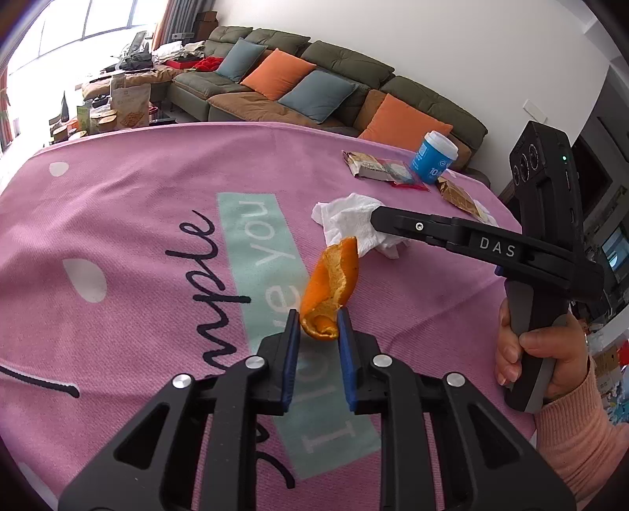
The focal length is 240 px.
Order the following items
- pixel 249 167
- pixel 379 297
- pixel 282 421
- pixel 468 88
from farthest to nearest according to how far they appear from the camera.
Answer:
pixel 468 88 > pixel 249 167 > pixel 379 297 > pixel 282 421

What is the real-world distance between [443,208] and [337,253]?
0.215 meters

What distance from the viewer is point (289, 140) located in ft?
0.750

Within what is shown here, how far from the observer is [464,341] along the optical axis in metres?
0.144

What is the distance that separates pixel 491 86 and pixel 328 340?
1621mm

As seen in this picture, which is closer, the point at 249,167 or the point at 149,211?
the point at 149,211

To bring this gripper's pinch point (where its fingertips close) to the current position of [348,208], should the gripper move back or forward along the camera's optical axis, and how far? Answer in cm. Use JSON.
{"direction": "forward", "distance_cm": 2.5}

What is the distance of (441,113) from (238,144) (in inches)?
49.92

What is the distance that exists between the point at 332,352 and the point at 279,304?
36 millimetres

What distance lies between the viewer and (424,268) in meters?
0.179

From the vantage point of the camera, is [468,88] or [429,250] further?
[468,88]

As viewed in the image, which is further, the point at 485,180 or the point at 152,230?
the point at 485,180

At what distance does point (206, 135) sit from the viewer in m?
0.192

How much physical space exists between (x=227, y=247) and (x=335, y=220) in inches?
2.70

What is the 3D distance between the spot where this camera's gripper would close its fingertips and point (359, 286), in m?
0.032

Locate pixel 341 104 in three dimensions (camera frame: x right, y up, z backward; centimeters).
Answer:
(13.5, 82.6, -115.7)

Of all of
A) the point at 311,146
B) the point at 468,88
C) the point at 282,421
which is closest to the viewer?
the point at 282,421

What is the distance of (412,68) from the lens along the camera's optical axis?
1.081 meters

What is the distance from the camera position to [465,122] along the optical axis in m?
0.975

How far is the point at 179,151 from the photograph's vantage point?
0.167 metres

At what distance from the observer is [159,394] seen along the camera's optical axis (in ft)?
0.164

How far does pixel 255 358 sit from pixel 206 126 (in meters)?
0.226

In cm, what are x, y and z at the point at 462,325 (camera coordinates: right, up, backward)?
(11.1, -5.5, -15.4)

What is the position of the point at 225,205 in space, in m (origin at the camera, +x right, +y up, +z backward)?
(-0.061, 0.031, -0.149)

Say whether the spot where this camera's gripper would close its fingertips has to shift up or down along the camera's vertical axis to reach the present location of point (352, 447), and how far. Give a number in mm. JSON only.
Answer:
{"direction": "down", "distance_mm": 53}

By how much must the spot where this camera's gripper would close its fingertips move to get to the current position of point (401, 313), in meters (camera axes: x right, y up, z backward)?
(0.053, -0.003, -0.011)

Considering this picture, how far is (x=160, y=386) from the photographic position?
0.237 ft
